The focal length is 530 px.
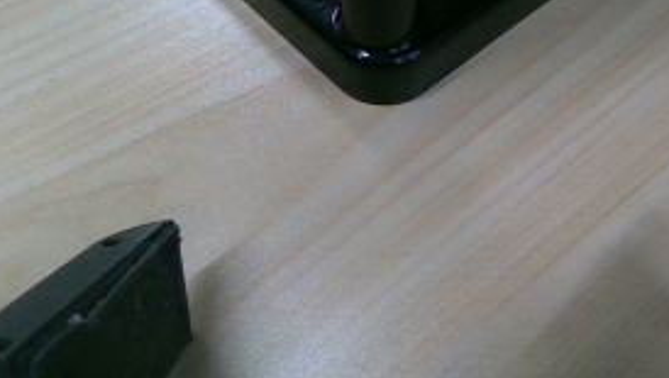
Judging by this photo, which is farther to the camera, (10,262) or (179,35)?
(179,35)

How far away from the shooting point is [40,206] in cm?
11.5

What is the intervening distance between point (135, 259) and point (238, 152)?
46 millimetres

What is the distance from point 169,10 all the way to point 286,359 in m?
0.092

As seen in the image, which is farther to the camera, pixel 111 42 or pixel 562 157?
pixel 111 42

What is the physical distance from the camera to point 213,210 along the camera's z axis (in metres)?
0.111

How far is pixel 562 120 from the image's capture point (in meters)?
0.114

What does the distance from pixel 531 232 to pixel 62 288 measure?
0.080 m

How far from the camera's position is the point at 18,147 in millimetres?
123

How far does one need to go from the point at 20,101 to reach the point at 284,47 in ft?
0.199

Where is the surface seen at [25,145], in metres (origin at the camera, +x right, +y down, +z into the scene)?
(-0.067, -0.009, 0.123)

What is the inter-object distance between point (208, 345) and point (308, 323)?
18 mm

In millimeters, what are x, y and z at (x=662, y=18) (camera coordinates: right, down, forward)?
(82, -43, 125)

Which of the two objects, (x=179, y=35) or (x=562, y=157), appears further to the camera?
(x=179, y=35)

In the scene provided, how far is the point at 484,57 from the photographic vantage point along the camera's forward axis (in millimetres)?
124

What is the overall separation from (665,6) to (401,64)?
0.244 feet

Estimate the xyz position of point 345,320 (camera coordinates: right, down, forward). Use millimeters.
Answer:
(2, 24, 98)

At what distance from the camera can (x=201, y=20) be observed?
0.136 metres

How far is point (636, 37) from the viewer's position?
0.403 feet

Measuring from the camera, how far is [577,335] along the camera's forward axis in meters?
0.092

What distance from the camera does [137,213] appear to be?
0.369ft
